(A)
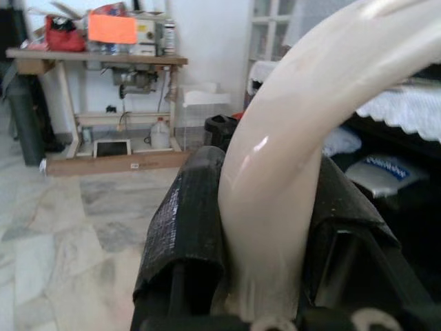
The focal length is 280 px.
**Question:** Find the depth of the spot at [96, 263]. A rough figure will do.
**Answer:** Roughly 107cm

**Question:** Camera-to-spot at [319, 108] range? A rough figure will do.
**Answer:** Roughly 6cm

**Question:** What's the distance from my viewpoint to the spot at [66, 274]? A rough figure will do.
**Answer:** Roughly 102cm

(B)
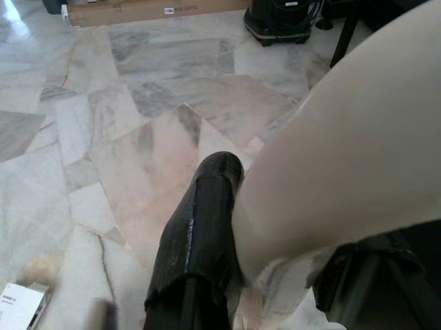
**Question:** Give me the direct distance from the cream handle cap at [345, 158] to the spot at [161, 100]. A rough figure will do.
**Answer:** Roughly 109cm

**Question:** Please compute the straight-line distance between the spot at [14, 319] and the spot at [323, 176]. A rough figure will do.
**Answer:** Roughly 83cm

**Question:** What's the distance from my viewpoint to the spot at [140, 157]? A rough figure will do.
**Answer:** Roughly 93cm

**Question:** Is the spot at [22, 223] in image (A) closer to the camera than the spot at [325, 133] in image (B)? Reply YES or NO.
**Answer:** NO

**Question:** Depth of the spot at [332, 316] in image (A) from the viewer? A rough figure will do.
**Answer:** Roughly 6cm

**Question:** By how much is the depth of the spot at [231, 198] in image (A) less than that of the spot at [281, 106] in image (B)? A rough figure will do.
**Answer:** 100cm

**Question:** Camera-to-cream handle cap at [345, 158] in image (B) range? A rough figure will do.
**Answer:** Roughly 6cm

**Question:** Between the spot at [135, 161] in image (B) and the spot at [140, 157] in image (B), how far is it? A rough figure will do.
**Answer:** Roughly 2cm

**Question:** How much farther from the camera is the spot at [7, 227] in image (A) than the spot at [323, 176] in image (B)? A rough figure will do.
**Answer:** 116cm

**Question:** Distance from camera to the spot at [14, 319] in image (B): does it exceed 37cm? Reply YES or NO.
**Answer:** YES

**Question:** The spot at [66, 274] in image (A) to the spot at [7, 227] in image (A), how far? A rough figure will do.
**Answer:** Roughly 44cm

